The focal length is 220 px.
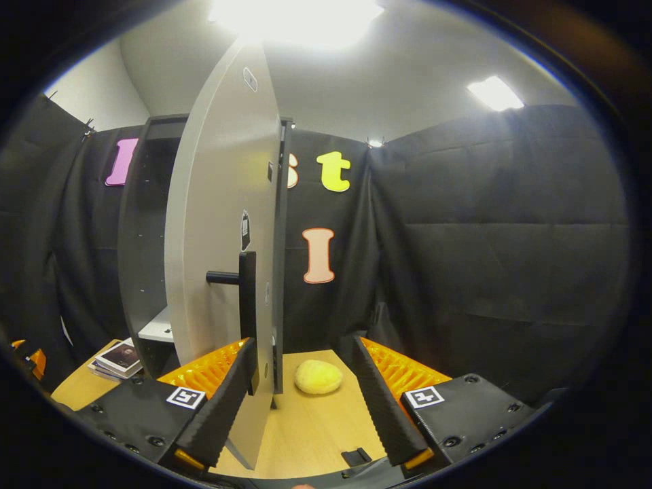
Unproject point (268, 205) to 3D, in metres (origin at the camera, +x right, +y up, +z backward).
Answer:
(-0.102, 0.081, -0.377)

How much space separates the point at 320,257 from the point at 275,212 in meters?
0.667

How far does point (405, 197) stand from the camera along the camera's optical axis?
986 mm

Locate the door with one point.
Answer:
[221, 223]

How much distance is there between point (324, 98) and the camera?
139.9cm

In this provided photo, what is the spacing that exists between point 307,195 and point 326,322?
2.492ft

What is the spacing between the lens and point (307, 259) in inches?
42.29

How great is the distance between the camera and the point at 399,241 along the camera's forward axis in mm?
1010

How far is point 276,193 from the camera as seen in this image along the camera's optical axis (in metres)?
0.457

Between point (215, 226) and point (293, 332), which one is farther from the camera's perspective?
point (293, 332)

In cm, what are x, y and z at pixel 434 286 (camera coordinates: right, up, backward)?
(45.7, -19.6, -81.6)

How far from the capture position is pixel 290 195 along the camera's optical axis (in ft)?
3.493

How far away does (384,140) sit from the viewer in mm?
1294

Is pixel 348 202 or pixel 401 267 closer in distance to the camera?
pixel 401 267

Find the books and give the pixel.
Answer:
(117, 358)

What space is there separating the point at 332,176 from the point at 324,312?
82.8cm

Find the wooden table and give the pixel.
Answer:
[309, 428]

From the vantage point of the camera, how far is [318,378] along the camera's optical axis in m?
0.581

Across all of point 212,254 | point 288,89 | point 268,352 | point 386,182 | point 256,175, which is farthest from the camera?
point 288,89

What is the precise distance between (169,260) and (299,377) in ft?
2.286
